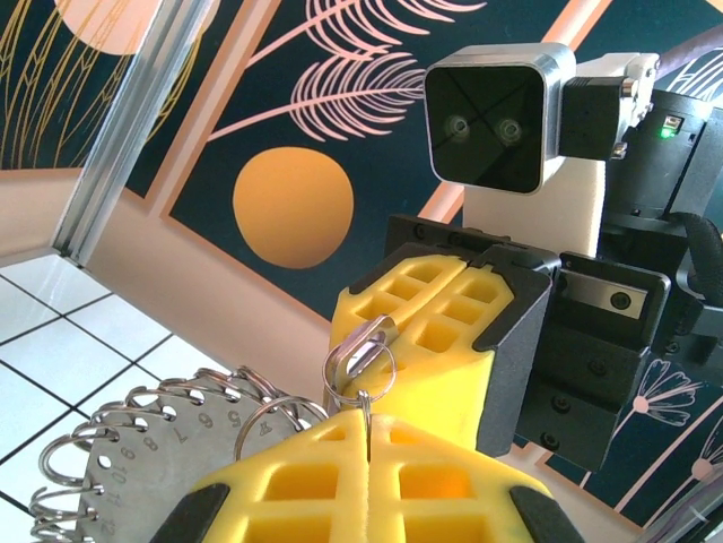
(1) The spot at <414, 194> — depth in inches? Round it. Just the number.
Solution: 25
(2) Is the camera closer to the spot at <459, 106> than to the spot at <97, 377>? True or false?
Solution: True.
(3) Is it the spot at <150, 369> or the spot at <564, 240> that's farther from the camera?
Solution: spot at <150, 369>
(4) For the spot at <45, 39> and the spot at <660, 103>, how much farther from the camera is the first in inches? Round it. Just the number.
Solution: 10
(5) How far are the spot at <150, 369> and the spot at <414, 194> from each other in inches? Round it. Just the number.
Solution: 16
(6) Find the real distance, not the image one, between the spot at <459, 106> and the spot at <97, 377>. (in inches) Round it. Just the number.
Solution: 19
